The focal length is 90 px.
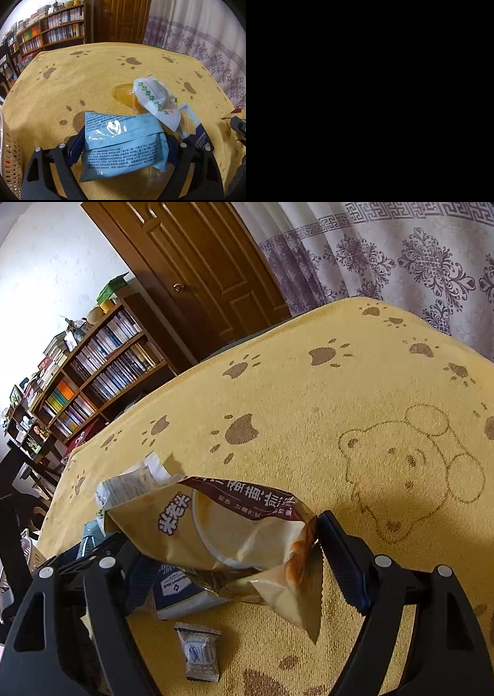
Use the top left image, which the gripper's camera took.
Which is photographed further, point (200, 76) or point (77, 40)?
point (77, 40)

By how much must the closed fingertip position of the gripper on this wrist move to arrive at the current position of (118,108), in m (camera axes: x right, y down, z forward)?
(-0.006, -0.022, 0.013)

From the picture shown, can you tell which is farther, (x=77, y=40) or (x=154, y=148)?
(x=77, y=40)

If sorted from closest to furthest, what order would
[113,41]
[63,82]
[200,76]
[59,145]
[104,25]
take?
[59,145], [63,82], [200,76], [104,25], [113,41]

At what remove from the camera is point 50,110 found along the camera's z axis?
0.407ft

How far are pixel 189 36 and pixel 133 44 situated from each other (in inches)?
24.08

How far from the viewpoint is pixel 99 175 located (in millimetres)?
64

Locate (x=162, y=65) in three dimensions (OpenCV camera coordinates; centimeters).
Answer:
(12.0, -10.6, 24.8)

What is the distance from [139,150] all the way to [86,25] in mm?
1480

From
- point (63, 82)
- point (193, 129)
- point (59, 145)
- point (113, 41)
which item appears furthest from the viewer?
point (113, 41)

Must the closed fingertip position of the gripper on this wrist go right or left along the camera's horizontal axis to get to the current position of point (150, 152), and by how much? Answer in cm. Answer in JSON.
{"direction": "right", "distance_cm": 2.5}

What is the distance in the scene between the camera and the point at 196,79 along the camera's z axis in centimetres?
23.2

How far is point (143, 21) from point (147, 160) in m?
1.62

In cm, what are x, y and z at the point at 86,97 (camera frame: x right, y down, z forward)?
(-5.9, -0.5, 15.0)

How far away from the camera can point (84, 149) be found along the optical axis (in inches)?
3.26

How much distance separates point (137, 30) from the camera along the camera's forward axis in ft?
3.85

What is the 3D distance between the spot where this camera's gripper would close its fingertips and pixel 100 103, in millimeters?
49

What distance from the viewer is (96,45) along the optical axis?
291 mm

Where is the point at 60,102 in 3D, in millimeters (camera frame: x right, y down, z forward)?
(-104, 4, 136)

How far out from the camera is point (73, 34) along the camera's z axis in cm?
101.1

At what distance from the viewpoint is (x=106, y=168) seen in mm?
67

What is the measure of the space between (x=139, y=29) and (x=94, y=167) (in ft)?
5.33

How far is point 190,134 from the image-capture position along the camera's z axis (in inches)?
4.23

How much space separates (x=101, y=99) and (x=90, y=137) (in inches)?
2.99

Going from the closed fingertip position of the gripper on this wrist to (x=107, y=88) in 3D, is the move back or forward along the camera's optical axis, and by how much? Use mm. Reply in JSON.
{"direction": "forward", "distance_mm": 36}

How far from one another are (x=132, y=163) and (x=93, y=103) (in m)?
0.11

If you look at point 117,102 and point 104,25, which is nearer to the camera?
point 117,102
